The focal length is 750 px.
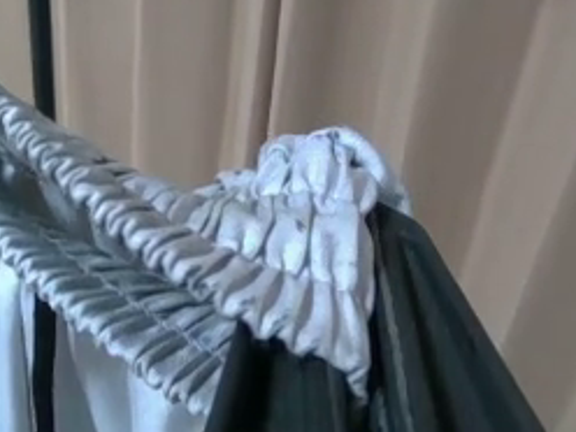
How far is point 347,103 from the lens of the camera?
0.879 meters

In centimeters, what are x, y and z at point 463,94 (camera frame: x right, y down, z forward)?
(17.7, -12.2, 76.9)

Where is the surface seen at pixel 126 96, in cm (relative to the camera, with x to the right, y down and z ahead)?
(-22.1, -16.2, 104.7)

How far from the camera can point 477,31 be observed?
2.388 ft

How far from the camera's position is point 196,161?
3.378 ft

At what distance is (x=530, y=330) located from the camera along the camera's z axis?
89.1 cm

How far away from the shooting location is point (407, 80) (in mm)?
795

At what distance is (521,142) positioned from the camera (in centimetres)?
79.9

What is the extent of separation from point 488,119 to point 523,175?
75mm

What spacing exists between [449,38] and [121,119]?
0.521 m

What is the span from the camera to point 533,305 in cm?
87.1

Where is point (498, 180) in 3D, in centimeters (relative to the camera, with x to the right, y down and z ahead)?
(23.1, -3.8, 83.3)

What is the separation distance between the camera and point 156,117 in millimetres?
990

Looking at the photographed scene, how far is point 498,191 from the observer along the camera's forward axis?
84.1 cm
